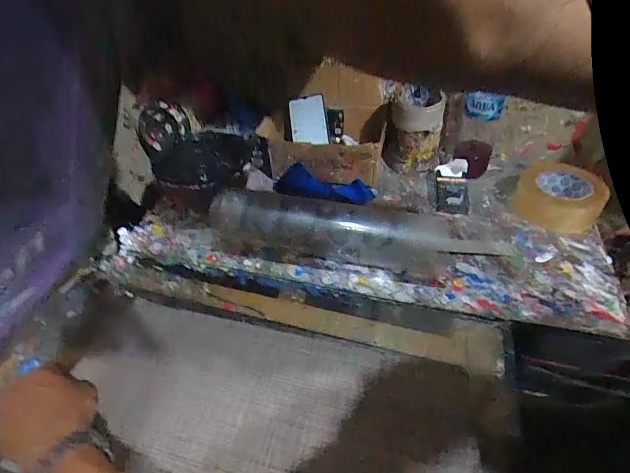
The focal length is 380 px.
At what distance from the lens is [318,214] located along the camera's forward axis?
567 mm

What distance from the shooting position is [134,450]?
1.303ft

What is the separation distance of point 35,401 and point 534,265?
625 mm

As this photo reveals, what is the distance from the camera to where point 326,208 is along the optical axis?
1.888 ft

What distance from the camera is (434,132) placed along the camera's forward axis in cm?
67.6

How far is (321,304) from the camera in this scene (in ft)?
1.777

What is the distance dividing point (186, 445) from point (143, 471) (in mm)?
45

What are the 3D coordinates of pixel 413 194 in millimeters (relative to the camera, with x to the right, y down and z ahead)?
(179, -76, 693)

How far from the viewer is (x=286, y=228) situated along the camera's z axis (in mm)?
555

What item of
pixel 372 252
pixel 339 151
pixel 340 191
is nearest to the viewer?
pixel 372 252

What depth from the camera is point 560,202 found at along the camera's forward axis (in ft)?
1.892

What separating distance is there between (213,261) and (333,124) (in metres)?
0.368

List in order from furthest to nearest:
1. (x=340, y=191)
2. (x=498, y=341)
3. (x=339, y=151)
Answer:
(x=340, y=191)
(x=339, y=151)
(x=498, y=341)

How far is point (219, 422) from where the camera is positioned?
16.35 inches

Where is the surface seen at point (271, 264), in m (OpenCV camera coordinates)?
(-0.068, 0.043, 0.588)

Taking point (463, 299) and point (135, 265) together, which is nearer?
point (463, 299)

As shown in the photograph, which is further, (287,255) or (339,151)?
(339,151)

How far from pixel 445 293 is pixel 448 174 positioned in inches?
9.86

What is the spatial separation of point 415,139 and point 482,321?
340 mm

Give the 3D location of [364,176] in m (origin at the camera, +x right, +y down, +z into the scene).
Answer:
(0.090, -0.109, 0.691)

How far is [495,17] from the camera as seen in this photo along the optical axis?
215 mm

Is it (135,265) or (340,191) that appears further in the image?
(340,191)

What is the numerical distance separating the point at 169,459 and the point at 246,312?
19.4 cm
